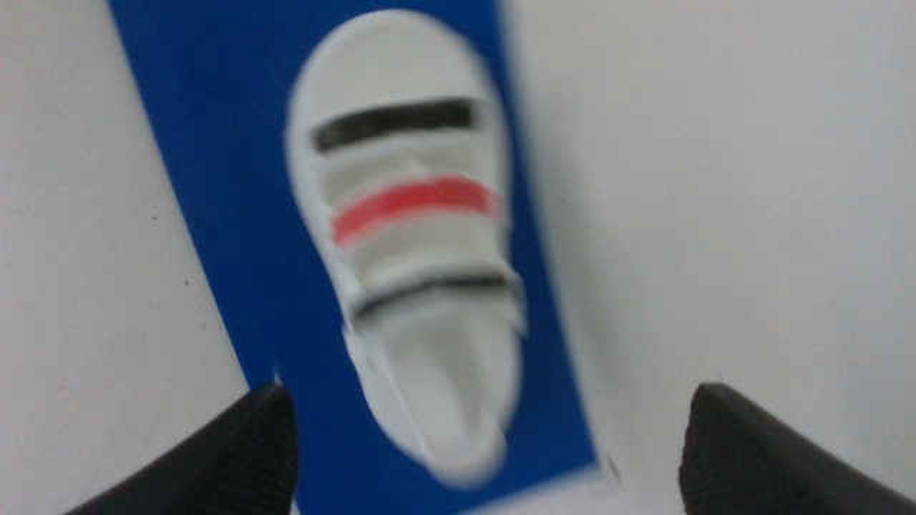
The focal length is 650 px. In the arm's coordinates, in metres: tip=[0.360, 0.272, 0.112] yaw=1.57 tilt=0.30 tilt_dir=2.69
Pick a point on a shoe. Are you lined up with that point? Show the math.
Shoe: pixel (408, 272)
Where the gripper would land: (455, 357)
Offset right in the picture ≈ -0.012 m
Offset up in the picture ≈ 0.023 m
Picture right, in the arm's axes = (cos(yaw), sin(yaw)) = (cos(1.57), sin(1.57)) = (0.001, 1.000)
Picture up, in the arm's axes = (-sin(yaw), cos(yaw)) = (-1.000, 0.001)
Move = offset right × picture right + offset up × picture up = -0.012 × (0.001, 1.000) + 0.023 × (-1.000, 0.001) = (-0.023, -0.012) m
Goal = tip + move = (0.360, 0.272) + (-0.023, -0.012) = (0.337, 0.260) m
Distance to move = √((-0.023)² + (-0.012)²) = 0.026 m
Lined up (within 0.02 m)? 0.026 ≥ 0.02, so no
